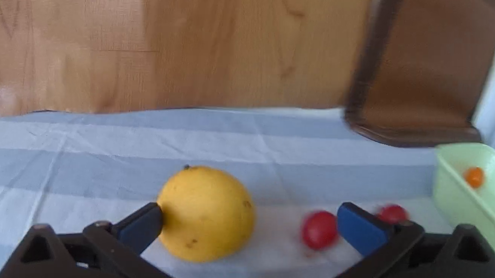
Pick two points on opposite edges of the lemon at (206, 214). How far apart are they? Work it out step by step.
Actual size: about 5.6 cm
Endpoints: (203, 166), (209, 262)
Size in the image = sqrt((209 - 203)^2 + (262 - 166)^2) = 96 px
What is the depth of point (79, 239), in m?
0.079
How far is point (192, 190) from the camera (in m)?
0.148
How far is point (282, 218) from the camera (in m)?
0.215
